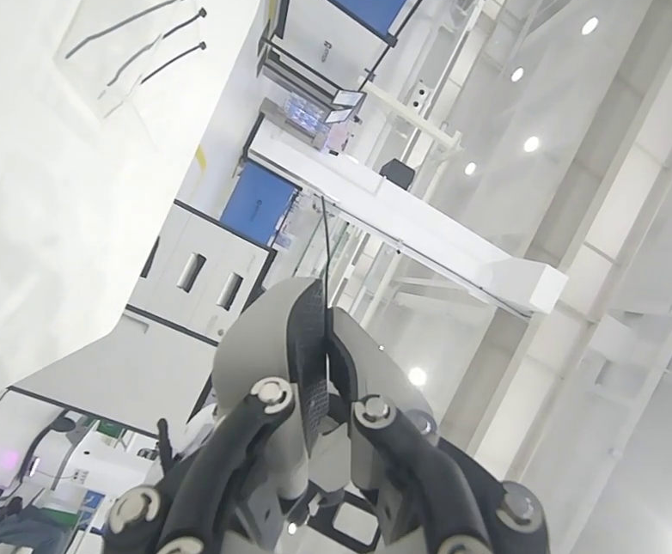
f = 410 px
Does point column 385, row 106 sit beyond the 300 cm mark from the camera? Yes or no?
yes

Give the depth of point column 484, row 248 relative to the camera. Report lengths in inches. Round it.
I'd estimate 146 in.

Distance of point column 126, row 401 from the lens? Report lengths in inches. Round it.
Around 40 in.

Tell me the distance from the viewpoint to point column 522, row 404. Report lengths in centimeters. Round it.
Roughly 310 cm.

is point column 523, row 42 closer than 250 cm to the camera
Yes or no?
no

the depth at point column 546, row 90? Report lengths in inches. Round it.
About 166 in.

